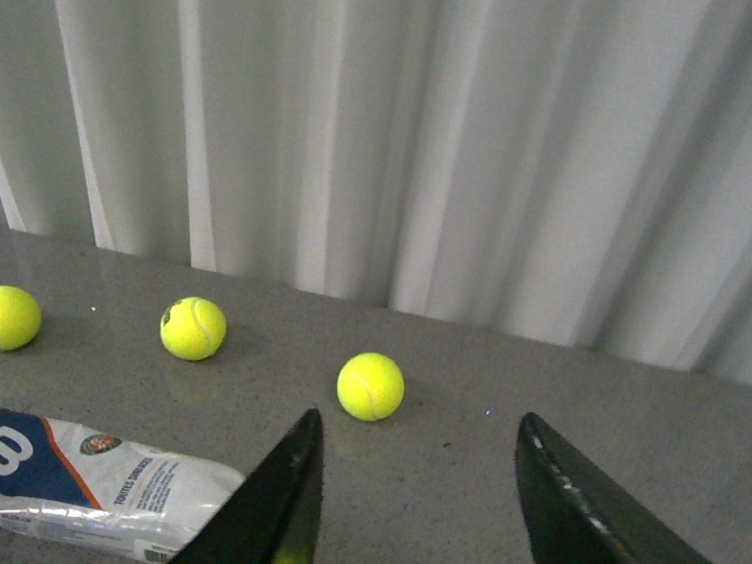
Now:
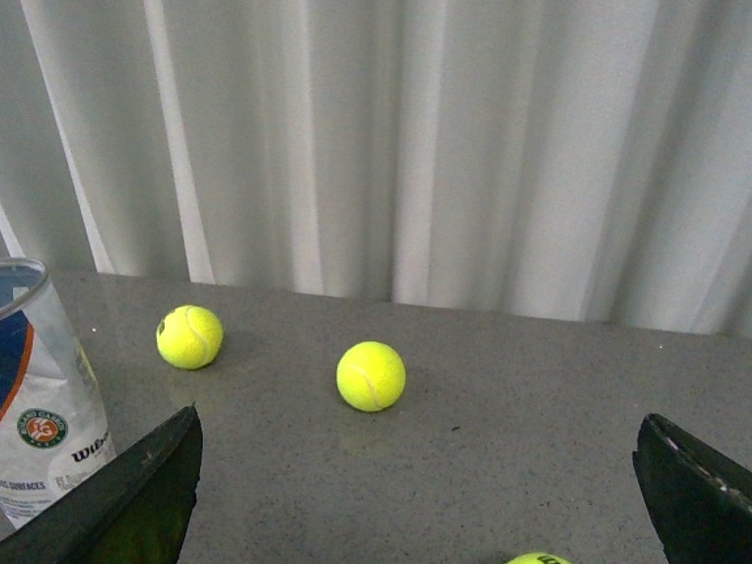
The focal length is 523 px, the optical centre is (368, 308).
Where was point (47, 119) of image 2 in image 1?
[62, 89]
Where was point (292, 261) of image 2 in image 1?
[296, 257]
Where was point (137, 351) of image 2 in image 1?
[137, 336]
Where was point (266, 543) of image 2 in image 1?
hidden
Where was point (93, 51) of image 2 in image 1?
[118, 27]
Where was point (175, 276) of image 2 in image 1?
[176, 260]
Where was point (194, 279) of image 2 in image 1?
[195, 264]
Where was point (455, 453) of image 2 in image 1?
[445, 469]
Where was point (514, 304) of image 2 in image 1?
[508, 323]
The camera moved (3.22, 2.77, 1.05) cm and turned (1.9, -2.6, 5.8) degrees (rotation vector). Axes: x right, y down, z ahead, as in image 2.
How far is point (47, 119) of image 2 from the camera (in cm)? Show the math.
In image 1: (62, 89)
Lens distortion: small
Corrected for the turn = (62, 89) rotated by (-1.9, 2.6, -5.8) degrees = (78, 144)
Parallax in x = 78 - 47 = 31 px
Pixels from centre = 78 - 368 = -290 px
Depth = (focal length · move right - pixels from centre · move ahead) / parallax = (523 · 3.22 - (-290) · 1.05) / 31 = (1684.06 - (-304.5)) / 31 = 1988.56 / 31 = 64.1 cm
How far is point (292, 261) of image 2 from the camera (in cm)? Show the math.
In image 1: (296, 257)
Lens distortion: small
Corrected for the turn = (296, 257) rotated by (-1.9, 2.6, -5.8) degrees = (316, 281)
Parallax in x = 316 - 292 = 24 px
Pixels from centre = 316 - 368 = -52 px
Depth = (focal length · move right - pixels from centre · move ahead) / parallax = (523 · 3.22 - (-52) · 1.05) / 24 = (1684.06 - (-54.6)) / 24 = 1738.66 / 24 = 72.4 cm
